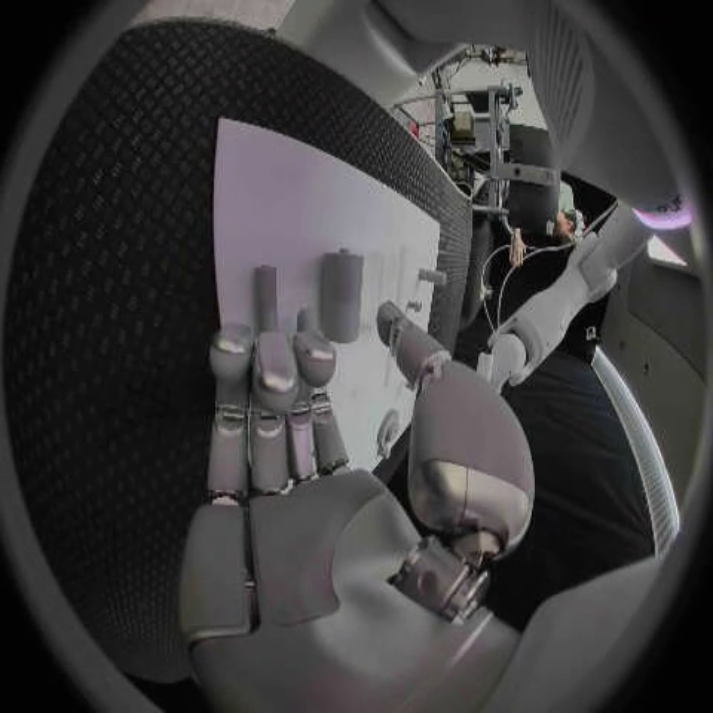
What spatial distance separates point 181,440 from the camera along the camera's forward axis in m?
0.107

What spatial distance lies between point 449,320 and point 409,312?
1.084ft

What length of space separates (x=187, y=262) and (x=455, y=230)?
548 millimetres

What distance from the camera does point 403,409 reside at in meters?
0.422

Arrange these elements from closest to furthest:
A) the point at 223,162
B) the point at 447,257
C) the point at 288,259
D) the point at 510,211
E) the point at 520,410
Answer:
the point at 223,162
the point at 288,259
the point at 447,257
the point at 510,211
the point at 520,410

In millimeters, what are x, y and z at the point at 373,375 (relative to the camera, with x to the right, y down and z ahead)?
(31, 22, 278)

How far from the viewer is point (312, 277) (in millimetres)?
159

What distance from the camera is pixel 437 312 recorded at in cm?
45.0

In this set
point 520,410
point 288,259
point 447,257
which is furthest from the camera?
point 520,410

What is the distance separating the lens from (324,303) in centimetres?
16.3

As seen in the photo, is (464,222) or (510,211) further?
(510,211)

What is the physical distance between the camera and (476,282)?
122.2 cm

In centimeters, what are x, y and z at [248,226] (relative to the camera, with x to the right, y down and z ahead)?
(-6.7, -6.7, 10.9)

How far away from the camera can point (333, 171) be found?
0.144 metres

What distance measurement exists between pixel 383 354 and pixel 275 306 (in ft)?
0.614

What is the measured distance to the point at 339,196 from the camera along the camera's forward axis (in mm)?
156

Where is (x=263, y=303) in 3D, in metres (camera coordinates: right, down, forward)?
(-0.059, -0.028, 0.124)

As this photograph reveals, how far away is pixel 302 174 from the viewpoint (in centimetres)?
12.5

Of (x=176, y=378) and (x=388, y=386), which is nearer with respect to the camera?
(x=176, y=378)

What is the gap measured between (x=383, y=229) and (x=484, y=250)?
134.4cm

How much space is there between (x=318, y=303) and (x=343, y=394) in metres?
0.097

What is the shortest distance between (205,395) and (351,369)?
0.504ft

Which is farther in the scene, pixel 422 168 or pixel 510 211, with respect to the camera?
pixel 510 211
